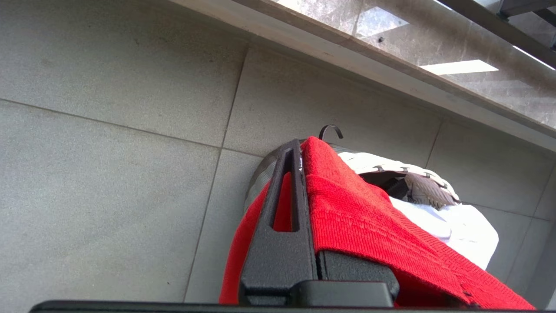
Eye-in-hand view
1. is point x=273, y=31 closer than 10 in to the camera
no
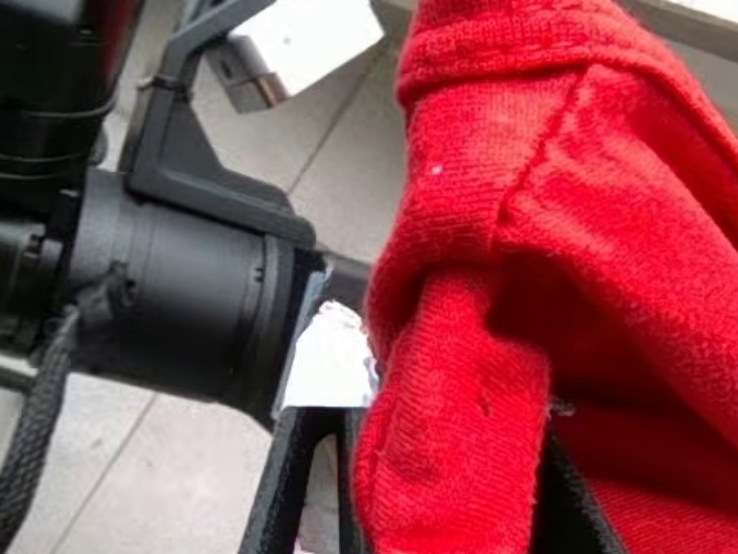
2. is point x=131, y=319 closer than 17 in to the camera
yes
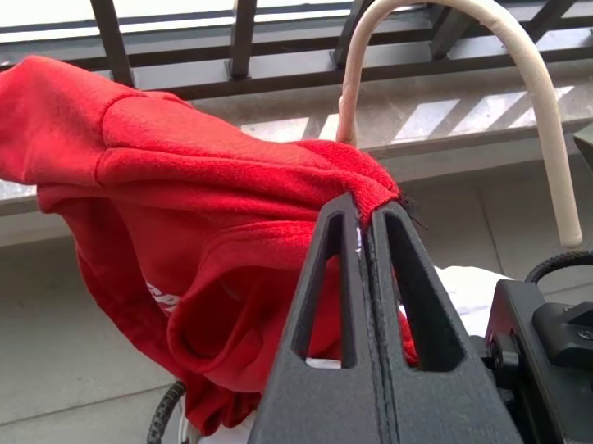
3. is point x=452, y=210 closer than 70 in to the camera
yes
